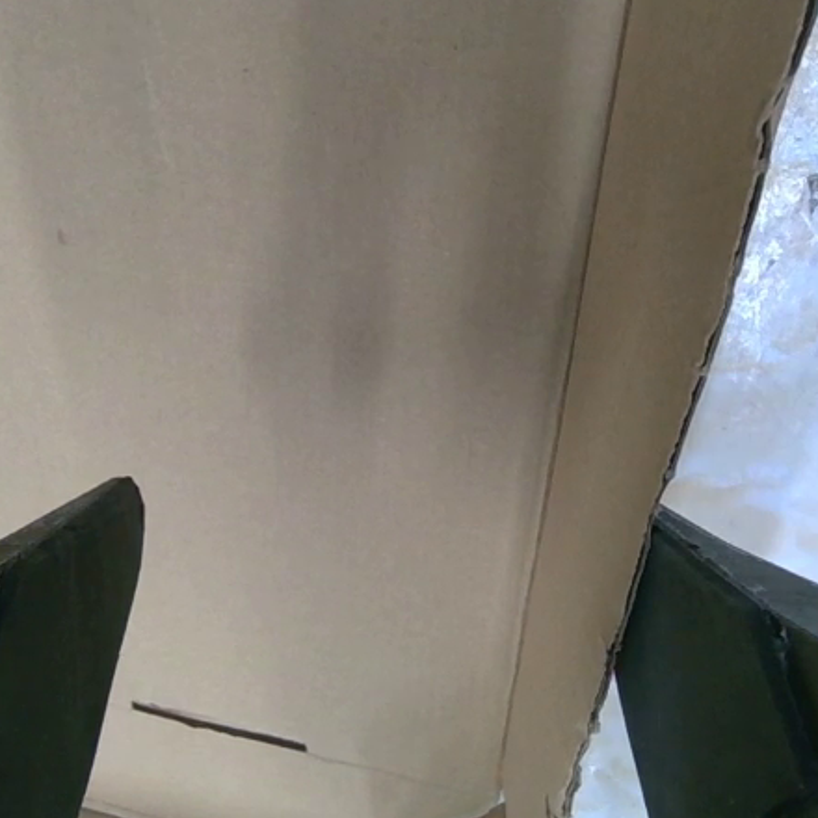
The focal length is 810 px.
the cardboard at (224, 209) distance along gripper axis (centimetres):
5.7
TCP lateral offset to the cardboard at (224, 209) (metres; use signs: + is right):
-0.030
